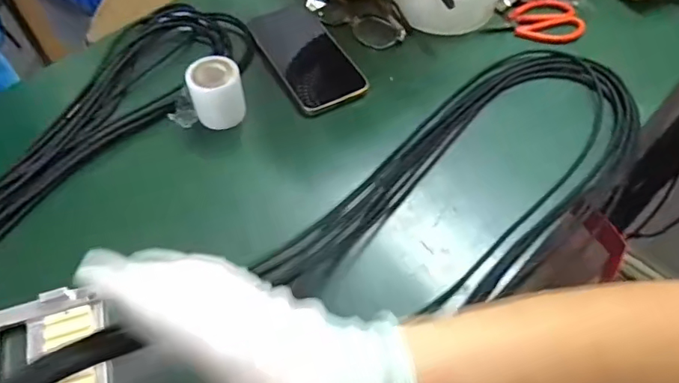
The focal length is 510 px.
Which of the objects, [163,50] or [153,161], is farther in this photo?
[163,50]

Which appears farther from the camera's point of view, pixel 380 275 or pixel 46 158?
pixel 46 158

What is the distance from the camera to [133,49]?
22.40 inches

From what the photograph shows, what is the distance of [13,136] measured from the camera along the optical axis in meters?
0.71

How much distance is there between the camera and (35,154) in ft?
1.58

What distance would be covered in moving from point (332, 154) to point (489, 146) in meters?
0.16

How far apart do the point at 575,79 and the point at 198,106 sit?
1.264 feet

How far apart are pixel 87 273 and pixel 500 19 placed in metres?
0.54

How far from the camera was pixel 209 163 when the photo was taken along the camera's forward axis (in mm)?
527

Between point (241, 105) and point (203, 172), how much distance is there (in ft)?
0.27

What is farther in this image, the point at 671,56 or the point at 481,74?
the point at 671,56

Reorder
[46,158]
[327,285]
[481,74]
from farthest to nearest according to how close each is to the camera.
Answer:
[481,74], [46,158], [327,285]

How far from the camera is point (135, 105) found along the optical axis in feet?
1.76

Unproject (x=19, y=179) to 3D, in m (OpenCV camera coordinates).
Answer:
(-0.294, -0.011, 0.466)

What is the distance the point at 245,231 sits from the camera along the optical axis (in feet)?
1.76

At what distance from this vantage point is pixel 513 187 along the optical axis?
465 mm

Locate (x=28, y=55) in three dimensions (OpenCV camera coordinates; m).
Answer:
(-0.612, -0.266, 0.994)

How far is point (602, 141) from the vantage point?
0.49m

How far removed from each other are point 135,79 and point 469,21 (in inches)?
14.99

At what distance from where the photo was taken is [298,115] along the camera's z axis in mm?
530

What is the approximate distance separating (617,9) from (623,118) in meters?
0.22

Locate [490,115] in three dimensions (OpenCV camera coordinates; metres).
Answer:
(0.150, -0.076, 0.511)

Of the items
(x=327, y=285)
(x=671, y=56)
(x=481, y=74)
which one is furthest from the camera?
(x=671, y=56)
